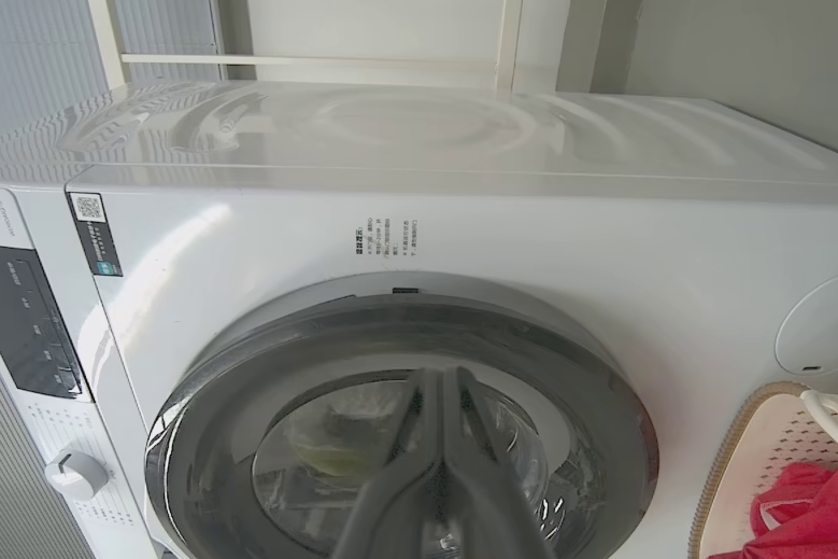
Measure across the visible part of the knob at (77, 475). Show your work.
Actual span ≈ 5.2 cm
Endpoints: (57, 455), (95, 493)
Span in pixels = √((95 − 57)² + (493 − 455)²) = 54 px
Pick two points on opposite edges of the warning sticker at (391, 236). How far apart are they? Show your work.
Actual span ≈ 4.5 cm
Endpoints: (354, 236), (417, 236)
Span in pixels = 417 − 354 = 63 px
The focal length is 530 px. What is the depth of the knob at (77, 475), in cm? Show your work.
Depth = focal length × actual span / span in pixels = 530 × 5.2 / 54 = 51.0 cm
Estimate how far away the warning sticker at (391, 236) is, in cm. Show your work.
Depth = focal length × actual span / span in pixels = 530 × 4.5 / 63 = 37.9 cm
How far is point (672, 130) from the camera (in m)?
0.54
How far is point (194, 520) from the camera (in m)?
0.47
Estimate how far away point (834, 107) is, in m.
0.49
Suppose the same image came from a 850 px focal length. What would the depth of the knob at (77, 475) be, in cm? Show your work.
Depth = focal length × actual span / span in pixels = 850 × 5.2 / 54 = 81.9 cm
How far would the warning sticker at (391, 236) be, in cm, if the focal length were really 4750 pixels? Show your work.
Depth = focal length × actual span / span in pixels = 4750 × 4.5 / 63 = 339.3 cm
